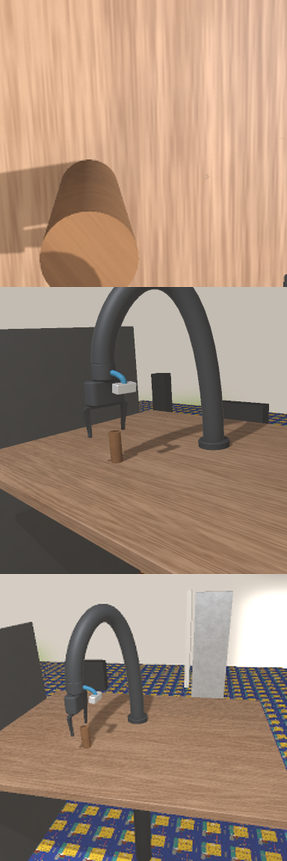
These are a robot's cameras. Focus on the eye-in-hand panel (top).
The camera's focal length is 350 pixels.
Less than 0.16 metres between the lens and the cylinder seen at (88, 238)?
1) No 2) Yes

2

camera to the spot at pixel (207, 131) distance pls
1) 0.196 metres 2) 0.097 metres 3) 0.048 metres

1

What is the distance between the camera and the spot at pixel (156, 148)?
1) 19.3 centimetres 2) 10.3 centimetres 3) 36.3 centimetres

1

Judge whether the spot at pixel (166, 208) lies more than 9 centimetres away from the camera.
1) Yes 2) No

1

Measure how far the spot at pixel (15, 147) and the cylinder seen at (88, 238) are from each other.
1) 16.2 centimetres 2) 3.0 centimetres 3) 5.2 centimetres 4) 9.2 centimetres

4

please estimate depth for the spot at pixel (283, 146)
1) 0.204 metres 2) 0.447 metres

1

